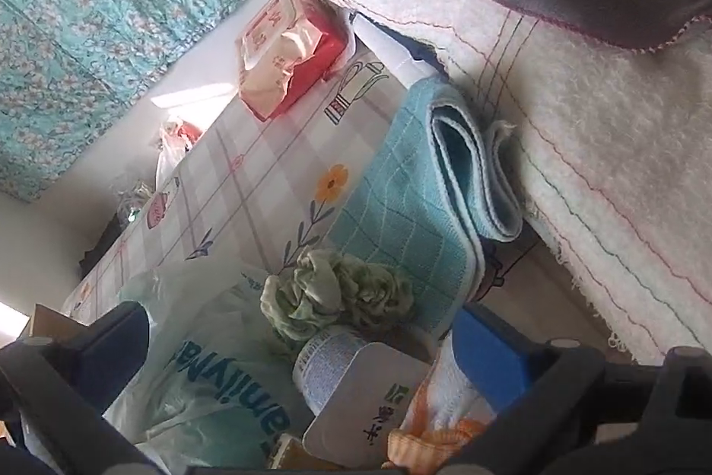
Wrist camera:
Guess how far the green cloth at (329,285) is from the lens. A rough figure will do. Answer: 0.30 metres
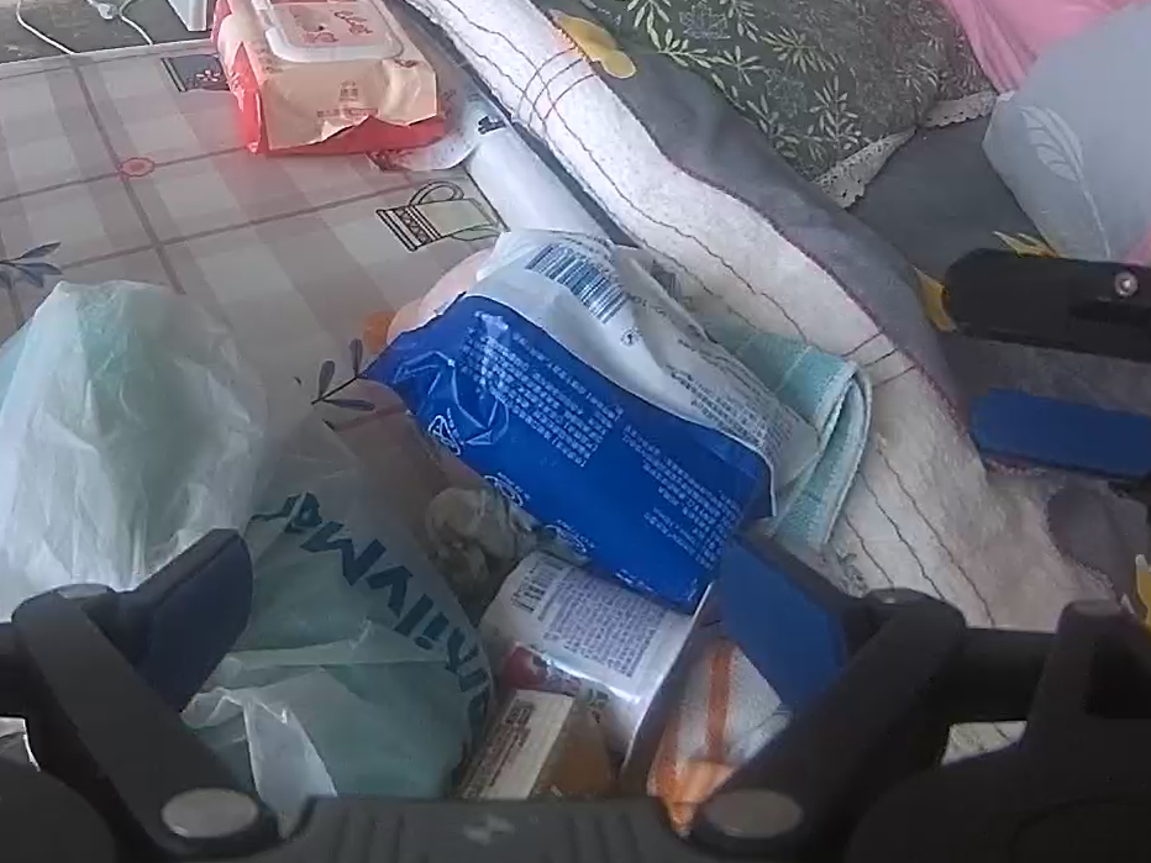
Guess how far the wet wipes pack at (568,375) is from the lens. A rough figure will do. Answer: 0.28 metres
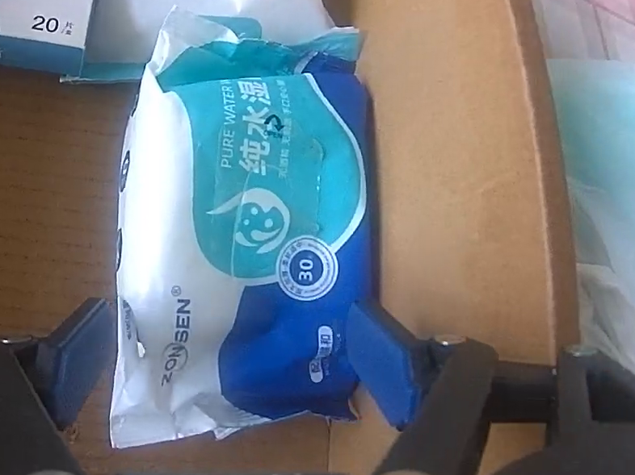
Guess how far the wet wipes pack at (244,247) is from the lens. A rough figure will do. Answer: 0.18 metres
